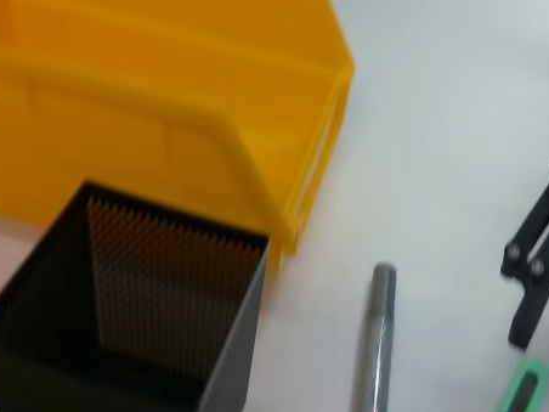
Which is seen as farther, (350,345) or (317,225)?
(317,225)

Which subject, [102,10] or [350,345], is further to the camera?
[102,10]

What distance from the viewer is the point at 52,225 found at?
0.259 metres

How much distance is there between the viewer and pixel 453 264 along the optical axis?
412 millimetres

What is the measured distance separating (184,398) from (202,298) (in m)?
0.063

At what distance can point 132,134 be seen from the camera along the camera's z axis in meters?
0.324

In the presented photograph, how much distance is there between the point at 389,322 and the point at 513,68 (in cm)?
27.8

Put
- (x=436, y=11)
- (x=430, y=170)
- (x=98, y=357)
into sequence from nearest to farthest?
(x=98, y=357) < (x=430, y=170) < (x=436, y=11)

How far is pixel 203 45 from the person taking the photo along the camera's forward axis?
43.5cm

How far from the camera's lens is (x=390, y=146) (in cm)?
47.9

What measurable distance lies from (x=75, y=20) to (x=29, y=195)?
124mm

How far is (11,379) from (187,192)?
128 millimetres

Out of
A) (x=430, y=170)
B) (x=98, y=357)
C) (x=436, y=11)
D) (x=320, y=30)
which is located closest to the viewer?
(x=98, y=357)

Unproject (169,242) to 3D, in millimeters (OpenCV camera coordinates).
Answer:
(-39, 14, 281)

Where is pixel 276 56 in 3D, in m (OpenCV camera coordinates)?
(0.001, -0.087, 0.428)

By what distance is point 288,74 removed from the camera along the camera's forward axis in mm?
428

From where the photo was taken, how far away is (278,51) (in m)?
0.426

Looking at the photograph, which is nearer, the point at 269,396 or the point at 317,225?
the point at 269,396

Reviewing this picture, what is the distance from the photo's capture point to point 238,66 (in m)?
0.435

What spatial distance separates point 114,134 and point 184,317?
0.283 feet

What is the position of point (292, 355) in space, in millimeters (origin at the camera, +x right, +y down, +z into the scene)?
(9, 73, 363)

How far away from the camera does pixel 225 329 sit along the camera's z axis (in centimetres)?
30.7

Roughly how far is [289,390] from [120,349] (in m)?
0.080
